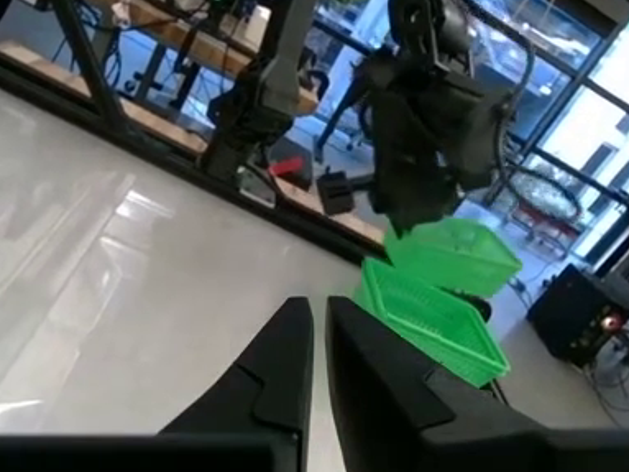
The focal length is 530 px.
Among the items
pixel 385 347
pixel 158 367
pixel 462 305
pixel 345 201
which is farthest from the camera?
pixel 462 305

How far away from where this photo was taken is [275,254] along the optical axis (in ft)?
2.11

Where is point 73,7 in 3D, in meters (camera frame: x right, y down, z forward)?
(-0.283, -0.268, 0.605)

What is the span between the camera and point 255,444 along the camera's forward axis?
0.03 metres

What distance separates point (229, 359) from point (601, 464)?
0.41 meters

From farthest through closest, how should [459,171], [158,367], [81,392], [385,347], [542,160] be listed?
[542,160], [459,171], [158,367], [81,392], [385,347]

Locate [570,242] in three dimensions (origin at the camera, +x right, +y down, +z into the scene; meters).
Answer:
(2.056, 0.053, 4.414)

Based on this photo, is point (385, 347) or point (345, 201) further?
point (345, 201)

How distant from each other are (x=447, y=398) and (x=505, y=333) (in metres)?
3.51

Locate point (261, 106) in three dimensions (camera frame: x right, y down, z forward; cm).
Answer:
(-6.3, -15.4, 63.3)

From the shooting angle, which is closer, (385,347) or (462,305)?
(385,347)

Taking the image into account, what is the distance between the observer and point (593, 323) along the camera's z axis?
338.3 centimetres

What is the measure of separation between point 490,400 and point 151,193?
0.59 m

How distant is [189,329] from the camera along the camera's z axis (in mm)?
438

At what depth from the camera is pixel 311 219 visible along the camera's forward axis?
76.0 centimetres

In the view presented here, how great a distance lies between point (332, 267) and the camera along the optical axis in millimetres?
697

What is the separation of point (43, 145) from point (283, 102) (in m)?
0.28

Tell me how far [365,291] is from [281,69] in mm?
281

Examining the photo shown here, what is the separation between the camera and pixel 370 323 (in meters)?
0.09

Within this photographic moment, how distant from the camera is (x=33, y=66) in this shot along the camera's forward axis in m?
0.71

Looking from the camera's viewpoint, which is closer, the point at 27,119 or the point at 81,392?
the point at 81,392

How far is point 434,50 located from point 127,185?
35.5cm

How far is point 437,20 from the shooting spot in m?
0.48
